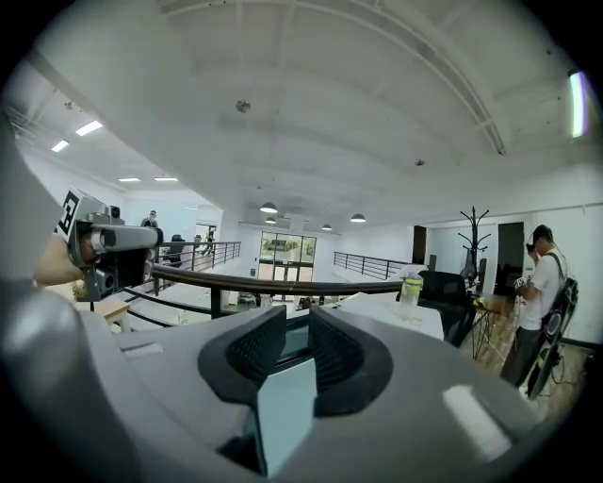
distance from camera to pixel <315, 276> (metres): 8.7
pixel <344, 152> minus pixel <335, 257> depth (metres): -5.4
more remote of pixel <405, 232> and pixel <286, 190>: pixel <286, 190>
